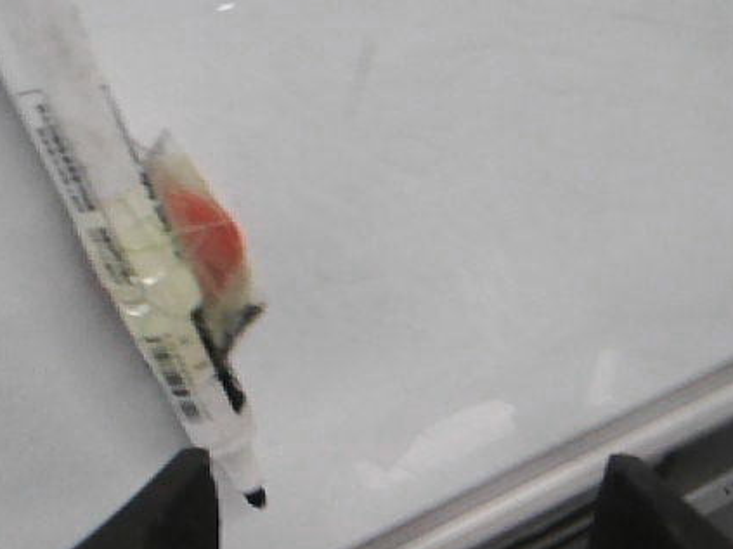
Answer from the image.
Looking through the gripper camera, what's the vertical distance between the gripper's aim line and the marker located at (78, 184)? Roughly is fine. Approximately 3 cm up.
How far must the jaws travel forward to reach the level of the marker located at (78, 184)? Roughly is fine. Still 6 cm.
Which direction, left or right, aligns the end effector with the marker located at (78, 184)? I'm going with left.
